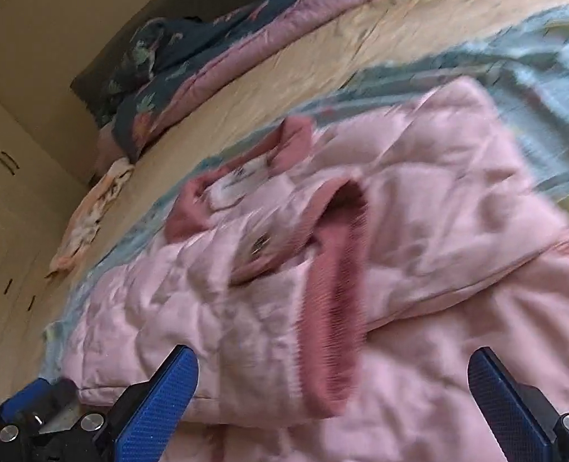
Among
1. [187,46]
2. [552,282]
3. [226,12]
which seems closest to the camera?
[552,282]

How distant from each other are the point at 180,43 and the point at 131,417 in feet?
5.117

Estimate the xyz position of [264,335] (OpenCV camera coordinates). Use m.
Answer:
(-0.011, 0.053, 0.168)

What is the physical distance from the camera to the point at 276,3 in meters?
1.045

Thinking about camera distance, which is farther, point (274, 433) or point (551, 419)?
point (274, 433)

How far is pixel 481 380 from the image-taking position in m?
0.087

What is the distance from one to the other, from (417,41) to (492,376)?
58.0 centimetres

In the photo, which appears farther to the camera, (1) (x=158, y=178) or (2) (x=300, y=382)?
(1) (x=158, y=178)

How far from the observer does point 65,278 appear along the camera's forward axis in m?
0.962

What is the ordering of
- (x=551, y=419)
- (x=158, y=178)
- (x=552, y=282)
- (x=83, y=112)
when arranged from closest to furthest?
1. (x=551, y=419)
2. (x=552, y=282)
3. (x=158, y=178)
4. (x=83, y=112)

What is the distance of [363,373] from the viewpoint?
0.557ft

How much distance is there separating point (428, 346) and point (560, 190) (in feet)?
0.498

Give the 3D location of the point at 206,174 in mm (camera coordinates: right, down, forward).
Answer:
(-118, -85, 505)

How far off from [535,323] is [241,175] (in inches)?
14.88

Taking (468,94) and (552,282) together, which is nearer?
(552,282)

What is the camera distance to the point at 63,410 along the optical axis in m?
0.156

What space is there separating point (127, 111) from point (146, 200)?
0.757 m

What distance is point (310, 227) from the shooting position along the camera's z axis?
0.611 ft

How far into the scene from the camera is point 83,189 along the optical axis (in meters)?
2.625

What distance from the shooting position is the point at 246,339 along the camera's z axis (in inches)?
6.92

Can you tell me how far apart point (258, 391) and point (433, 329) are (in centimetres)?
9.8

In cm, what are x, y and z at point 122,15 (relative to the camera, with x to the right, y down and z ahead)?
(-109.3, -138.4, 169.7)

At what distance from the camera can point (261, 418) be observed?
0.518 ft
